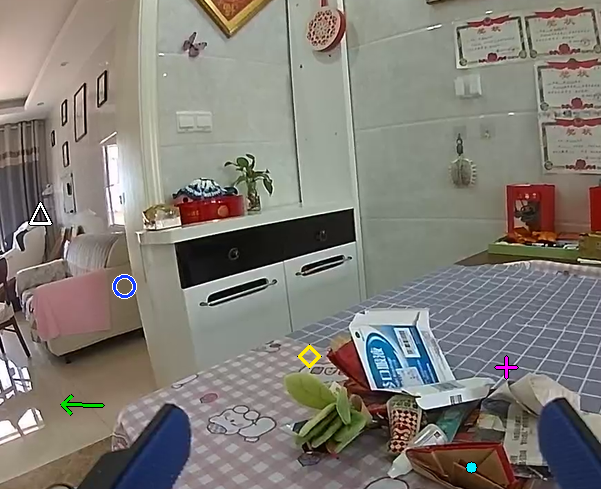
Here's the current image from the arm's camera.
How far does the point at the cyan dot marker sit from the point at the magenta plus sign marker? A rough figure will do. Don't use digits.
Ten inches.
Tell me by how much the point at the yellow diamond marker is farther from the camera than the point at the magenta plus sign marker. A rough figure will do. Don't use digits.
Five inches.
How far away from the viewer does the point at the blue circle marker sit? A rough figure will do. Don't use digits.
One hundred fourteen inches.
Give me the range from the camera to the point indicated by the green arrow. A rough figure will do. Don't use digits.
Seventy-nine inches.
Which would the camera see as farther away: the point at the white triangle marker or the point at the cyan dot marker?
The point at the white triangle marker.
